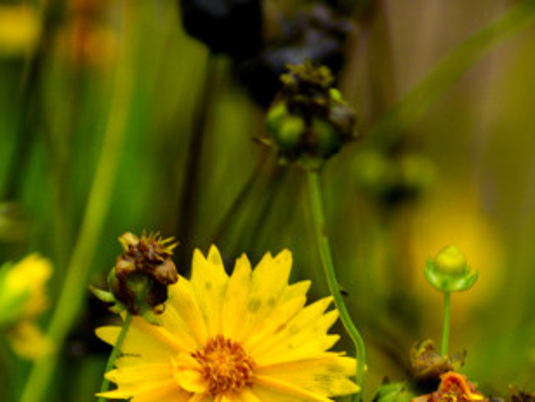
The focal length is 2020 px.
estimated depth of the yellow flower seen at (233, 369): 37cm.
